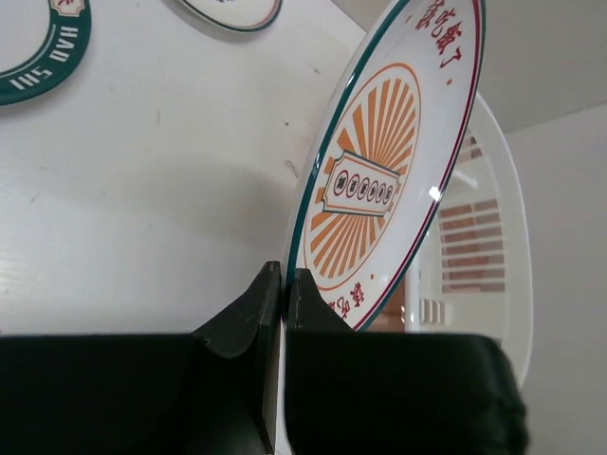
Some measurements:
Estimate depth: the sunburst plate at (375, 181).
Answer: about 20.5 cm
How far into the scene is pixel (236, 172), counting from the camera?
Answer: about 41.0 cm
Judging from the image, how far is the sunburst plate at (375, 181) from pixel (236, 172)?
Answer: about 23.7 cm
